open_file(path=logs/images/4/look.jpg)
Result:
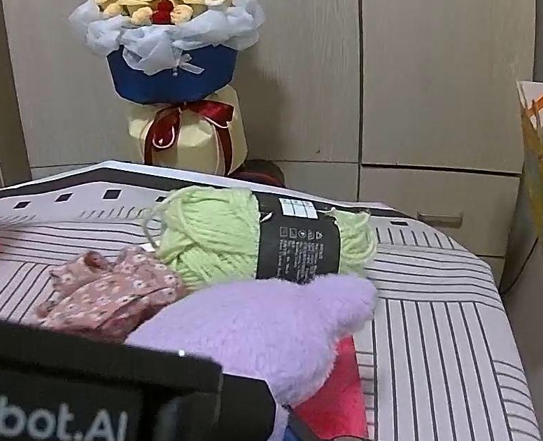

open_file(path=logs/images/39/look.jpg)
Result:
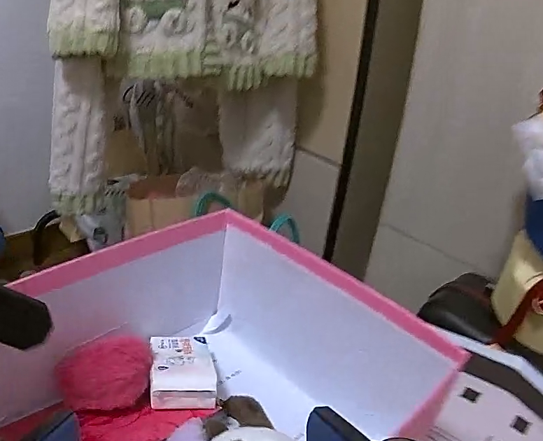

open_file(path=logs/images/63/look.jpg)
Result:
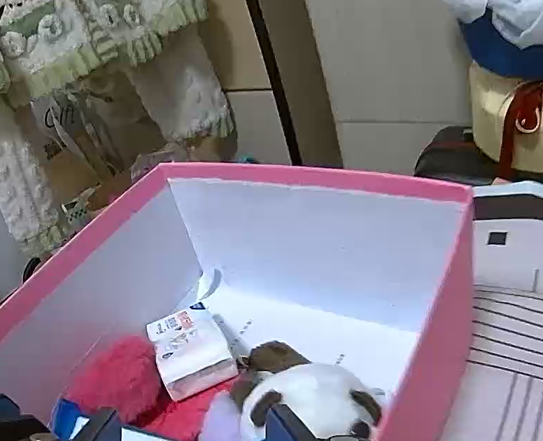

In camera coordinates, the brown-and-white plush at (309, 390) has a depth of 21.1 centimeters.
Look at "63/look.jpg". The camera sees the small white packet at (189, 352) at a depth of 29.2 centimeters.
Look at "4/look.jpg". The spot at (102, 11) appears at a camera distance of 71.5 centimeters.
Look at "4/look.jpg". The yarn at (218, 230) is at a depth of 27.0 centimeters.
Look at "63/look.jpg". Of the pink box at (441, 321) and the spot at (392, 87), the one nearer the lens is the pink box at (441, 321).
